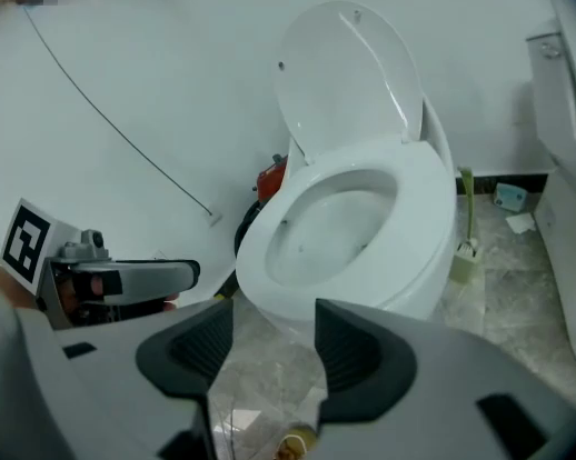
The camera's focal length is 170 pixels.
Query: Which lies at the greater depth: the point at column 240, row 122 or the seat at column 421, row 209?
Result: The point at column 240, row 122.
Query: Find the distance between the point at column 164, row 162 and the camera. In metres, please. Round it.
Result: Around 0.59 m.
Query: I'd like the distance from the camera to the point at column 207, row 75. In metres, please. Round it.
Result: Around 0.65 m.
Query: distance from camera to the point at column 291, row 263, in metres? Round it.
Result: Around 0.39 m.
